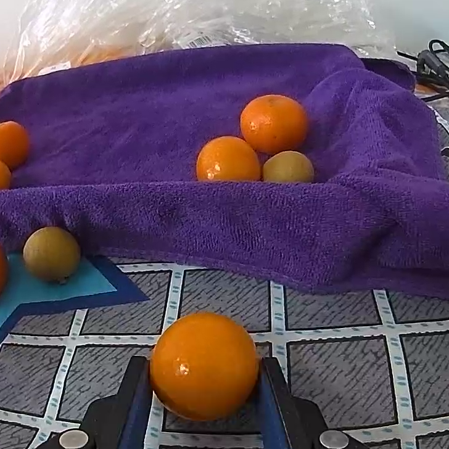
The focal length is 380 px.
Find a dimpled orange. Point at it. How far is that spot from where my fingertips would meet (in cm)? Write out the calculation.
Where the fingertips would meet: pixel (206, 375), depth ≈ 12.9 cm
Dimpled orange: pixel (204, 362), depth ≈ 10.3 cm
Forward = object depth − fingertip depth = 10.3 − 12.9 = -2.6 cm
Right of the fingertips ≈ -0.1 cm
Down from the fingertips ≈ -1.1 cm
Straight-line distance = √(forward² + right² + down²) = √((-2.6)² + (-0.1)² + (-1.1)²) = 2.8 cm
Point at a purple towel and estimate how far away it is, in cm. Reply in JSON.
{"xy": [119, 134], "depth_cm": 26.2}
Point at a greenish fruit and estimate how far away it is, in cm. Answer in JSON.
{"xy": [50, 253], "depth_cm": 16.6}
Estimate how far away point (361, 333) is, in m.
0.13
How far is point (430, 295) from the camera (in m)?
0.13
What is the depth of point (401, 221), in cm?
11.9
